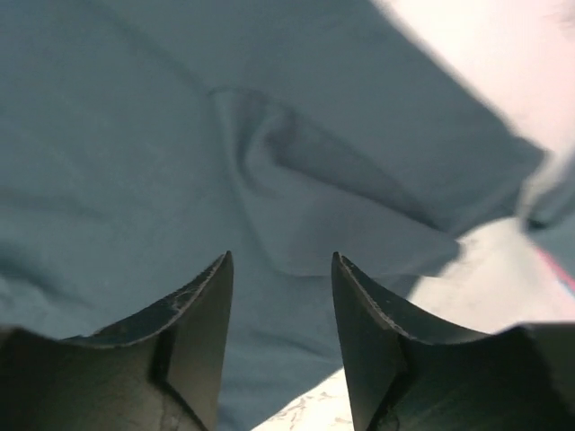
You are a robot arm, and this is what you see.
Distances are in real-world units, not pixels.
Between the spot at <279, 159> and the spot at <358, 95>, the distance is 7.9 centimetres.
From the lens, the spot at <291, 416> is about 29.4 centimetres away.
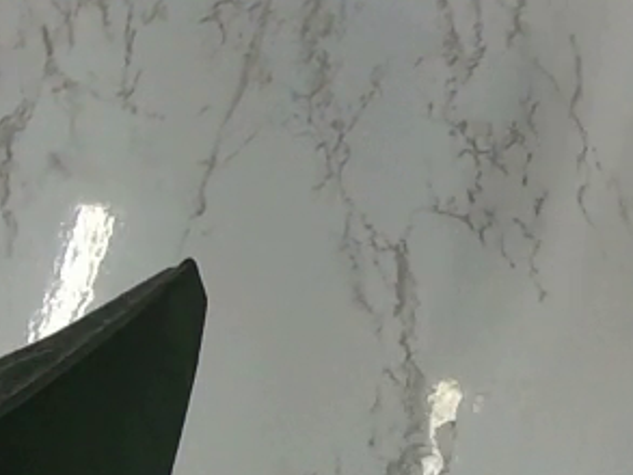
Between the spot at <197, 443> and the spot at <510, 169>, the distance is 14.9 centimetres.
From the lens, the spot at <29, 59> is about 31.3 centimetres away.
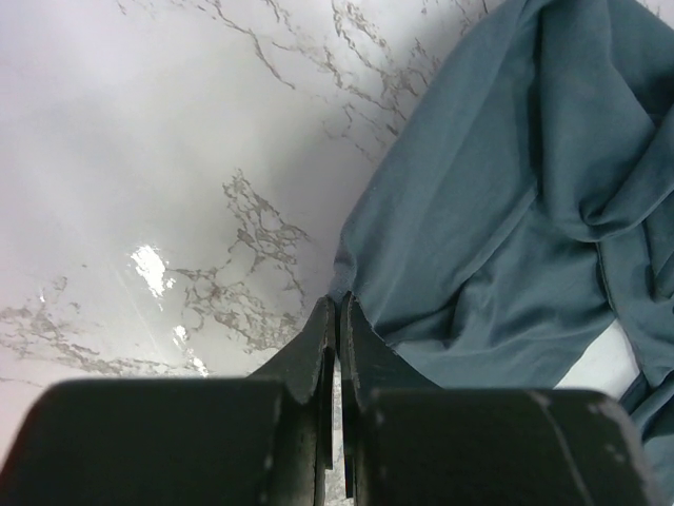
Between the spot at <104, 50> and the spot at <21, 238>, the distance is 8.5 centimetres.
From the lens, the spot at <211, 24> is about 17.4 centimetres away.
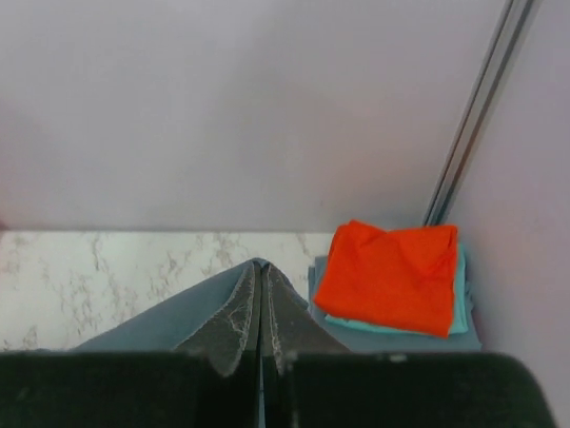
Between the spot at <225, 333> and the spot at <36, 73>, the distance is 67.7 centimetres.
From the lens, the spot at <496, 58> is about 58.1 centimetres away.
